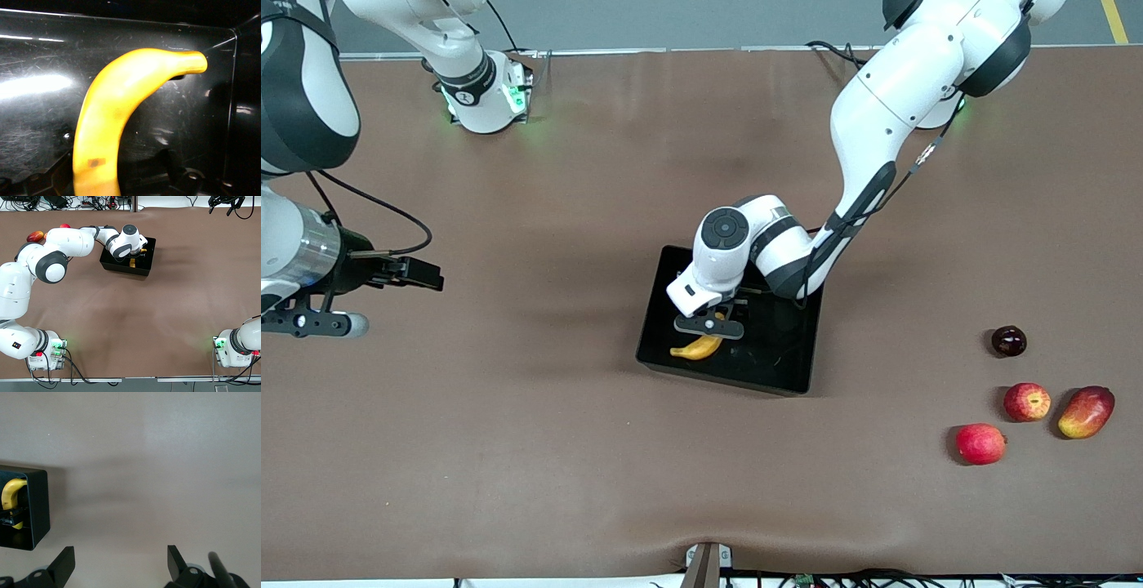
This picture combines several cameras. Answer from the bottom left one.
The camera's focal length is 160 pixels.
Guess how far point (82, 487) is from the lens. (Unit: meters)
~0.517 m

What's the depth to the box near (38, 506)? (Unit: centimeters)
~48.1 cm

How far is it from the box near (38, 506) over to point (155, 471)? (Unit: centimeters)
~37.2 cm

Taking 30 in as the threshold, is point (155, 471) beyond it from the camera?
No

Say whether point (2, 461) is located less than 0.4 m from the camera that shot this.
No

